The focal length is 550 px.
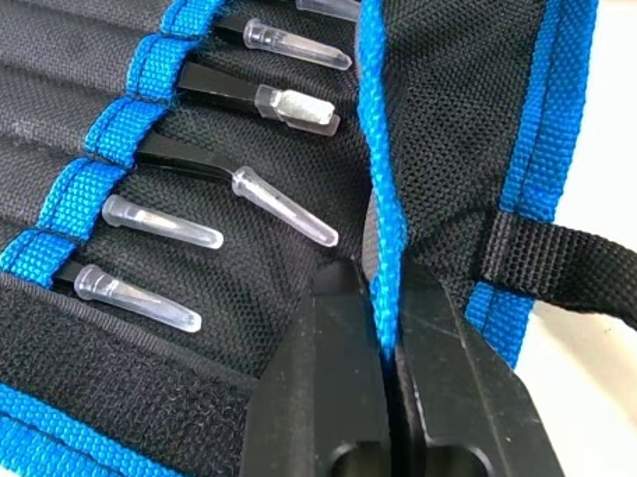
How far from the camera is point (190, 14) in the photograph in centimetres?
12.9

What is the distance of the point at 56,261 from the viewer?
0.101 meters

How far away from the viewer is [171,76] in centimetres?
12.0

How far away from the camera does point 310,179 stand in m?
0.110

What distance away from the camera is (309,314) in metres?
0.076

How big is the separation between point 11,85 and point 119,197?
4.7 centimetres

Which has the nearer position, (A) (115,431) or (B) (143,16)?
(A) (115,431)

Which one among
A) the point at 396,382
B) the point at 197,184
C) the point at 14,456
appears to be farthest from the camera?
the point at 197,184

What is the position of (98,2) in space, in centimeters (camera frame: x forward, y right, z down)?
(13.7, -5.6, -6.0)

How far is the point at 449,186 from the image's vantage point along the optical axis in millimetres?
105

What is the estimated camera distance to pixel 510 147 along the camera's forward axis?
0.362 feet

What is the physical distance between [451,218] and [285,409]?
56mm

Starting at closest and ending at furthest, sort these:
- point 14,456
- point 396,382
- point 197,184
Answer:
1. point 396,382
2. point 14,456
3. point 197,184

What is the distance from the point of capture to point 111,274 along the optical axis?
0.333 ft

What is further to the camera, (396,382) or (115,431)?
(115,431)

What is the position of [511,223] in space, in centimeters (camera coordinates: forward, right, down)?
(10.3, 3.6, -0.3)

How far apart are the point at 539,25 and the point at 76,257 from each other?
0.111 meters

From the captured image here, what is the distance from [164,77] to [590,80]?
0.332ft

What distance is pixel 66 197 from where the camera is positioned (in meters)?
0.106

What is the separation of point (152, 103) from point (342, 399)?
83 mm

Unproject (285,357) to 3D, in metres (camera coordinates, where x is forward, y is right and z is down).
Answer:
(0.068, -0.004, 0.015)

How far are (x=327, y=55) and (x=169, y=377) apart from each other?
7.8cm

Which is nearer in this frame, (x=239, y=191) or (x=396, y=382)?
(x=396, y=382)
